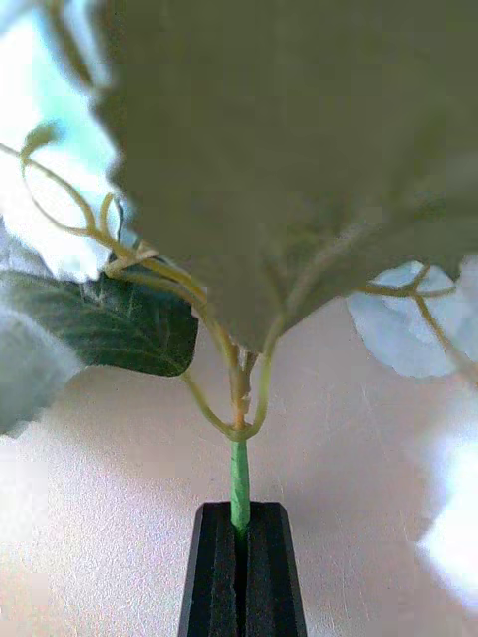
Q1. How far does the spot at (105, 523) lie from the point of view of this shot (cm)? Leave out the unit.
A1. 11.2

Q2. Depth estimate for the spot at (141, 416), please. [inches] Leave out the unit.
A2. 4.7

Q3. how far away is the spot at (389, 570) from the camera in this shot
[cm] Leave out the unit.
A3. 10.7

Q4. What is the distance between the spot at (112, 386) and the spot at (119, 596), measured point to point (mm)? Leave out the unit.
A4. 59

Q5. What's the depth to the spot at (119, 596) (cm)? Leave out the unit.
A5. 10.8

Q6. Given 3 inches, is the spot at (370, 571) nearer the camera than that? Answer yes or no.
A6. no

